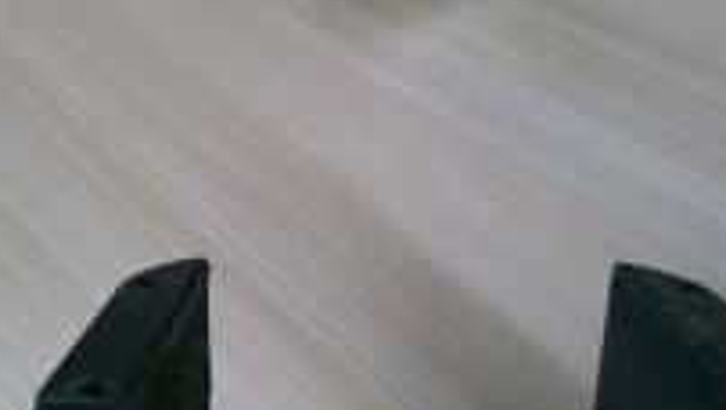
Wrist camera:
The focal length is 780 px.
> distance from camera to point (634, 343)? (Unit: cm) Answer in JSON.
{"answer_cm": 9.3}
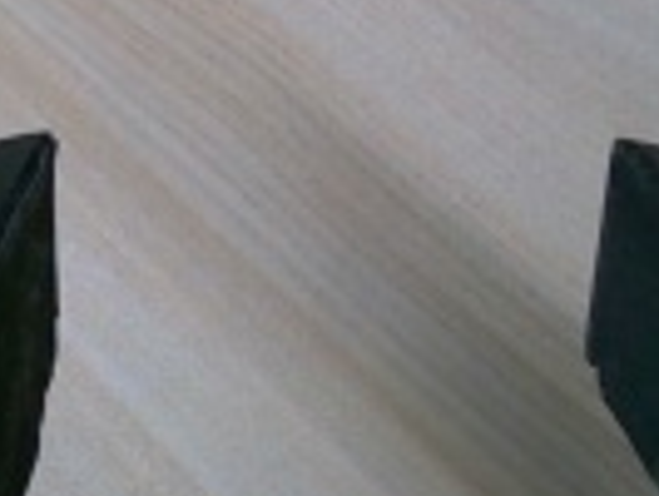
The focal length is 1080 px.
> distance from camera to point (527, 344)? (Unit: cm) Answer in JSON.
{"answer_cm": 15.0}
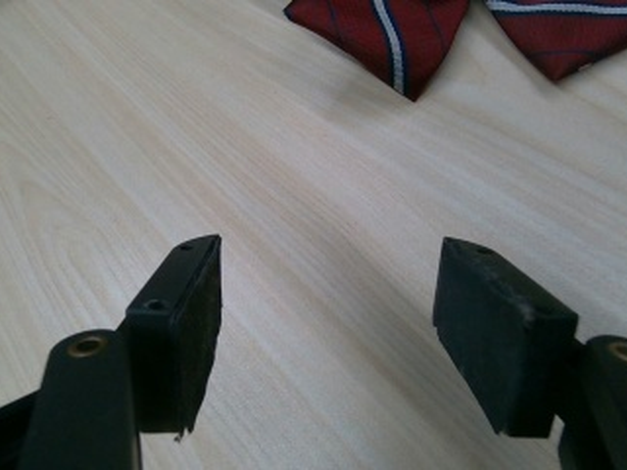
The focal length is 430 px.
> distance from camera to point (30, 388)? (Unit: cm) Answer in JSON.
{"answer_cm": 17.3}
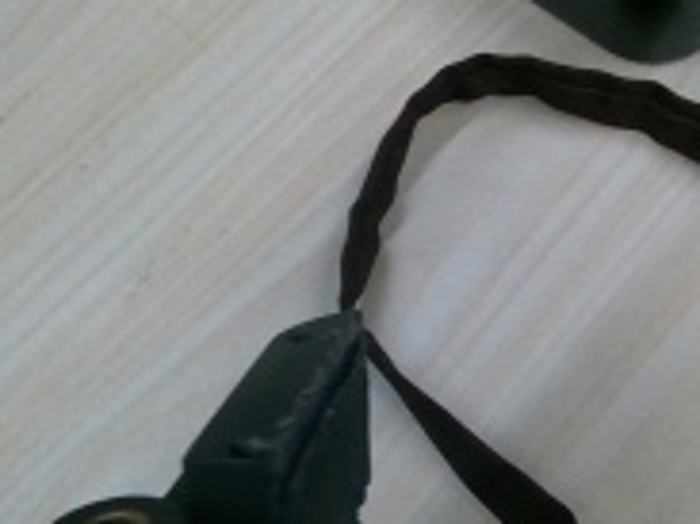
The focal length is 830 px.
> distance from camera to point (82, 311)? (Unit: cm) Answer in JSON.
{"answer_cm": 19.9}
